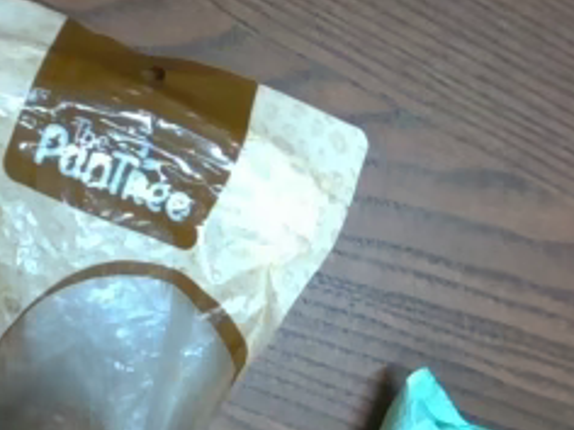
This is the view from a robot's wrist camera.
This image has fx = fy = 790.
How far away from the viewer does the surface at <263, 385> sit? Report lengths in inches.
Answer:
around 10.9 inches
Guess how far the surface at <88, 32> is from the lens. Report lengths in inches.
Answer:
around 10.5 inches
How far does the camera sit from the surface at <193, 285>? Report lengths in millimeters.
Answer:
around 258 millimeters
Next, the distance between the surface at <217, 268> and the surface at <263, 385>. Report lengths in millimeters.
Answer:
around 47 millimeters
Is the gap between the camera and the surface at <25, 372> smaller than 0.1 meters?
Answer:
no
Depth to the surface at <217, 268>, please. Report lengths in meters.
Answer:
around 0.263 meters
